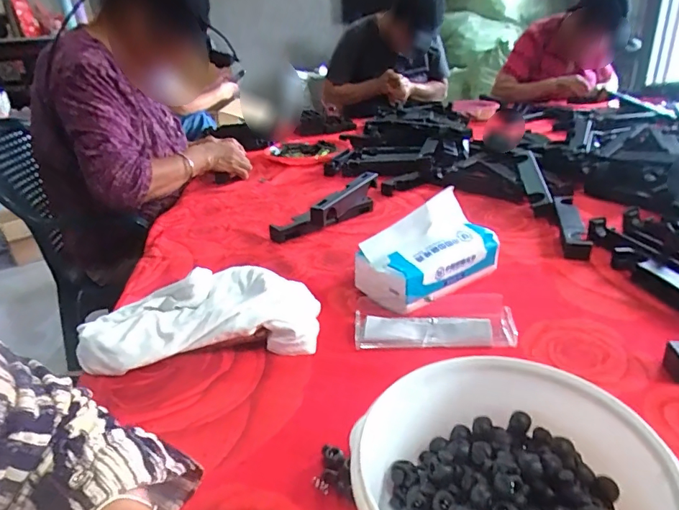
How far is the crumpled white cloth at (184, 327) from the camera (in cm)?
49.0
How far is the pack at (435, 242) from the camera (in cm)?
55.5
